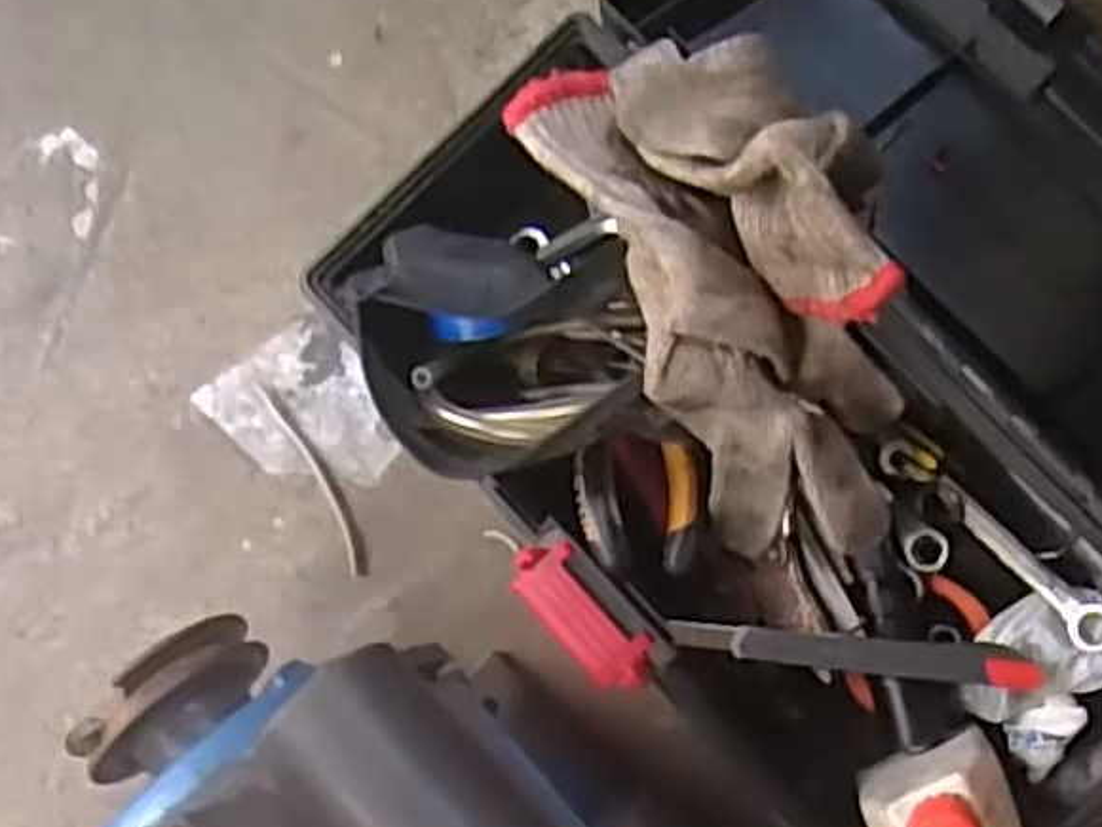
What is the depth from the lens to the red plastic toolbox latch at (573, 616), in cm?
45.5
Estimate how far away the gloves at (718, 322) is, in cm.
43.3
